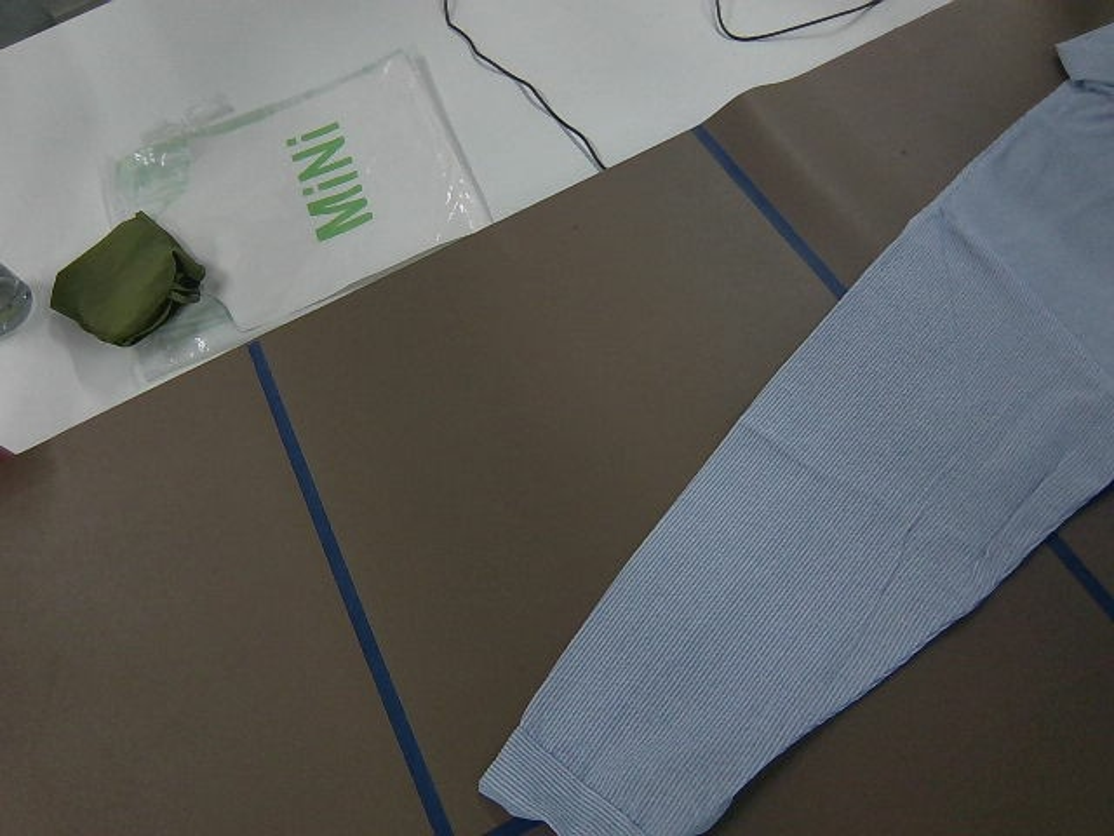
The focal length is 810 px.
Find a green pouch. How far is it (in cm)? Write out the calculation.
Location: (122, 288)
Opposite edges: (79, 324), (179, 245)
Span in the image = √((179 - 79)² + (324 - 245)²) = 127 px
Physical span ≈ 11.4 cm
Distance from the camera = focal length × physical span / span in the image = 810 × 11.4 / 127 = 72.7 cm
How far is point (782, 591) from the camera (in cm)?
49.8
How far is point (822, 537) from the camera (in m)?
0.51
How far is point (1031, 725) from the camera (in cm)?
44.9
